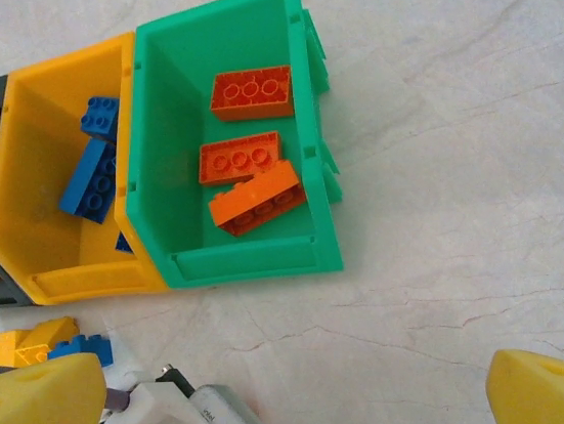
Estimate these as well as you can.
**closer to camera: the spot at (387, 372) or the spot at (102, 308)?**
The spot at (387, 372)

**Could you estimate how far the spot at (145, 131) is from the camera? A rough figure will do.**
26 cm

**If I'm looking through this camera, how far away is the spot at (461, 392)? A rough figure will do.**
23 cm

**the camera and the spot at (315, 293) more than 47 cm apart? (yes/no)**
No

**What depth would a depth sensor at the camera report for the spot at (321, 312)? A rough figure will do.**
27 cm

